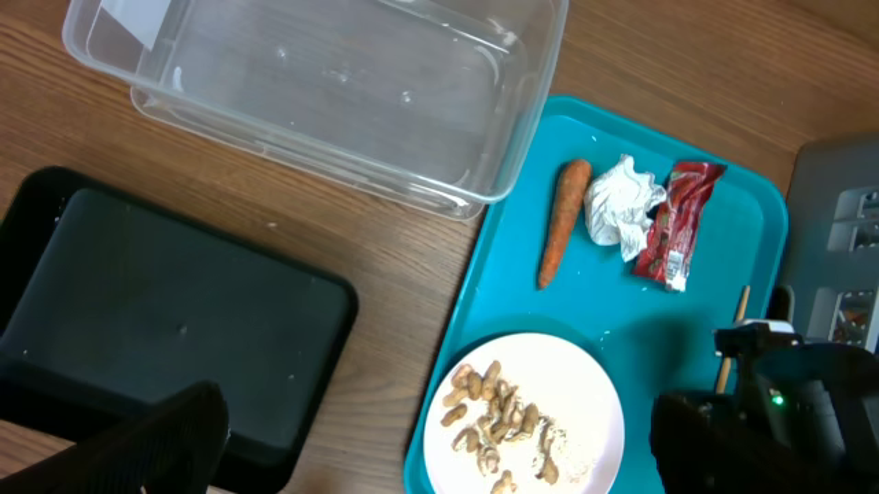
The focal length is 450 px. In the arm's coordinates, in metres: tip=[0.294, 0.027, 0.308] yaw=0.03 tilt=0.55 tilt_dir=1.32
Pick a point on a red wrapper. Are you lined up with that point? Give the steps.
Red wrapper: at (664, 261)
Spot straight below the gripper: (380, 308)
Offset right in the image ≈ 0.265 m
Offset up in the image ≈ 0.046 m
Image right, in the arm's axes = (cos(yaw), sin(yaw)) = (cos(0.03), sin(0.03)) = (1.000, 0.030)
Image up, in the arm's axes = (-sin(yaw), cos(yaw)) = (-0.030, 1.000)
Move = offset right × image right + offset up × image up = 0.265 × (1.000, 0.030) + 0.046 × (-0.030, 1.000) = (0.264, 0.054) m
New position = tip + move = (0.294, 0.027) + (0.264, 0.054) = (0.558, 0.081) m
Length of the move = √(0.264² + 0.054²) = 0.269 m
Lined up (within 0.02 m)? 0.269 ≥ 0.02, so no
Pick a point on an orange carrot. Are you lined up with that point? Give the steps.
Orange carrot: at (574, 177)
Spot straight below the gripper: (380, 308)
Offset right in the image ≈ 0.174 m
Offset up in the image ≈ 0.121 m
Image right, in the arm's axes = (cos(yaw), sin(yaw)) = (cos(0.03), sin(0.03)) = (1.000, 0.030)
Image up, in the arm's axes = (-sin(yaw), cos(yaw)) = (-0.030, 1.000)
Move = offset right × image right + offset up × image up = 0.174 × (1.000, 0.030) + 0.121 × (-0.030, 1.000) = (0.170, 0.126) m
New position = tip + move = (0.294, 0.027) + (0.170, 0.126) = (0.464, 0.153) m
Length of the move = √(0.170² + 0.126²) = 0.212 m
Lined up (within 0.02 m)? 0.212 ≥ 0.02, so no
